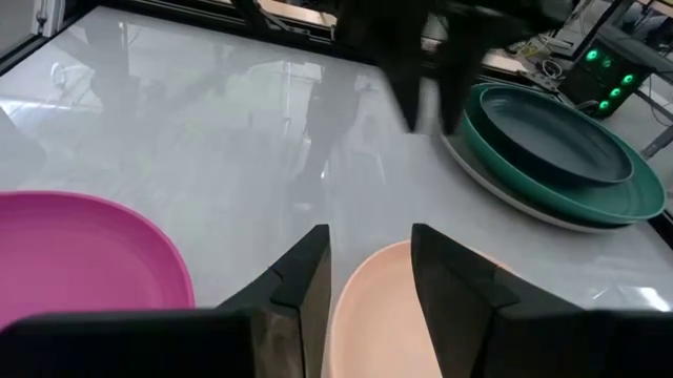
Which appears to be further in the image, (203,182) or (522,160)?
(522,160)

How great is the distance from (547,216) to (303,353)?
0.357 metres

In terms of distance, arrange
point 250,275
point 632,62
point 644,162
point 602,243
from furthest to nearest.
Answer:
point 632,62 > point 644,162 > point 602,243 > point 250,275

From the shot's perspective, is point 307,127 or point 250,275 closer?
point 250,275

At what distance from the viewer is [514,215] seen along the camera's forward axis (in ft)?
1.165

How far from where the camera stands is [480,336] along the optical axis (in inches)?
2.54

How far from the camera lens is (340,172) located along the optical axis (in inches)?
13.46

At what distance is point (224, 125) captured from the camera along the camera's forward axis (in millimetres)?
353

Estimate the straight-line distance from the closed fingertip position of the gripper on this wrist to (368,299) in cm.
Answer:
15.0

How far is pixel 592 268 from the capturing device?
32.7cm

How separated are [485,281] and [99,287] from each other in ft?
0.770

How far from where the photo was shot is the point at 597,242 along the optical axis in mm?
356

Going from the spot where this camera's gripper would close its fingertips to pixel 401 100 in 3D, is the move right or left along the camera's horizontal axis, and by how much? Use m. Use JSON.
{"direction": "right", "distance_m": 0.031}

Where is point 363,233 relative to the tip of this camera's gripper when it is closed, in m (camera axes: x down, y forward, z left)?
(0.019, 0.186, -0.014)

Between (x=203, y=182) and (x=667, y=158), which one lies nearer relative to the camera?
(x=203, y=182)

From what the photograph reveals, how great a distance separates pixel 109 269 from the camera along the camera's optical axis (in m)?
0.220

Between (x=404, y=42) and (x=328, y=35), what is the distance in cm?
36.7

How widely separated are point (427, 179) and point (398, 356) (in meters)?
0.194

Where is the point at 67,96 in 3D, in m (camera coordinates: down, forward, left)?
(-0.092, 0.332, 0.262)

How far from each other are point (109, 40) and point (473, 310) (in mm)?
507

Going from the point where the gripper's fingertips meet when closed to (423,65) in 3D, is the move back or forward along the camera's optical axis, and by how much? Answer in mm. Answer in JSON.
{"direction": "forward", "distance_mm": 91}

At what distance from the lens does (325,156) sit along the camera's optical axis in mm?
354

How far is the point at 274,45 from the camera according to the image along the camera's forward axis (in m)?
0.500

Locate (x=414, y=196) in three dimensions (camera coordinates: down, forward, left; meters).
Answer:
(0.007, 0.341, -0.080)

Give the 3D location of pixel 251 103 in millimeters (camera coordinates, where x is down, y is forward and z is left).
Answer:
(-99, 389, 95)

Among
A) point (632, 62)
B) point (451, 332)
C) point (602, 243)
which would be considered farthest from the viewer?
point (632, 62)

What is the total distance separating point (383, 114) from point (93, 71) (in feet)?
1.089
